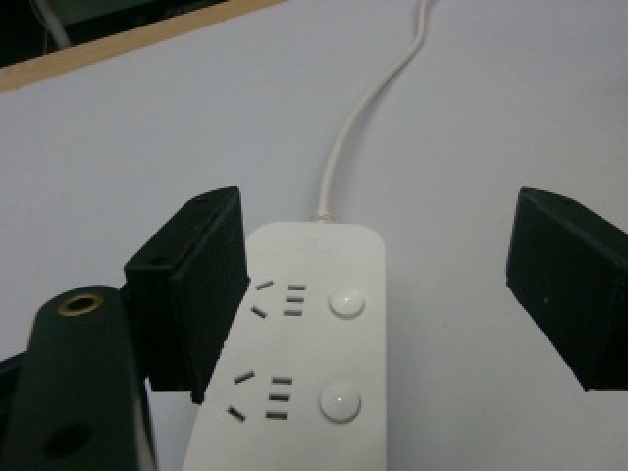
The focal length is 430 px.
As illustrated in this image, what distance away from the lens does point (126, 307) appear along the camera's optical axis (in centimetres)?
7.6

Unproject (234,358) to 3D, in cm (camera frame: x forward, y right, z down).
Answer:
(16.7, -3.0, 4.8)

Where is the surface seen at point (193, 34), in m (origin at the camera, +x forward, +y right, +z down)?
(0.463, -0.128, -0.215)

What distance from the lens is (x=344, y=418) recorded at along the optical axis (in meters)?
0.147

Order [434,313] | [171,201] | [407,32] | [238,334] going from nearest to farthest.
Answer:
[238,334], [434,313], [171,201], [407,32]

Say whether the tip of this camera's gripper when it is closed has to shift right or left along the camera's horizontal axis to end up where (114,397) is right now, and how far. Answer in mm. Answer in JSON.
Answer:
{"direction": "left", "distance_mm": 45}

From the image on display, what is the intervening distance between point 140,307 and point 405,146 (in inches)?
10.16

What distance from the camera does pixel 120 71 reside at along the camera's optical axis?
1.343 feet

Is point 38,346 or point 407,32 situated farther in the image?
point 407,32

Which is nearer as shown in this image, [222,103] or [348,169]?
[348,169]

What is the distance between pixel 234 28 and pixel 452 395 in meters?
0.439

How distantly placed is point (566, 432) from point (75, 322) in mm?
182

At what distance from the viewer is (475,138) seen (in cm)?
30.4

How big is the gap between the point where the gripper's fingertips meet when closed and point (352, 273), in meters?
0.080

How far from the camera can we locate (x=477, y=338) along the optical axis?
0.196m

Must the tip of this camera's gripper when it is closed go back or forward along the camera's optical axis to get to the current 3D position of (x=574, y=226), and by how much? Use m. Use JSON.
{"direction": "back", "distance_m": 0.029}

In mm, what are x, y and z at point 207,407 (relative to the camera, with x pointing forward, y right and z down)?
(155, -38, 62)

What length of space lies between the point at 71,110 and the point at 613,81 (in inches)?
18.16

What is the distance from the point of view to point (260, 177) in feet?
0.948

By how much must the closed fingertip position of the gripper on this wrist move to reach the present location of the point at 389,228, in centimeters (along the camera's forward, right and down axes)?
(13.8, 2.5, -1.1)

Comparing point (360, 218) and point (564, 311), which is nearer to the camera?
point (564, 311)

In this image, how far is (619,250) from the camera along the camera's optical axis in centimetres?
7.3

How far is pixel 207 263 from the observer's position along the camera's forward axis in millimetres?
86

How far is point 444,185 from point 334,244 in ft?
0.352

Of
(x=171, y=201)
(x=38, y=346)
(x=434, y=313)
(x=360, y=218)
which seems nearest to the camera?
(x=38, y=346)

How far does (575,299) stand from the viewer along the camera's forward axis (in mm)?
80

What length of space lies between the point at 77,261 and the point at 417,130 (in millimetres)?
240
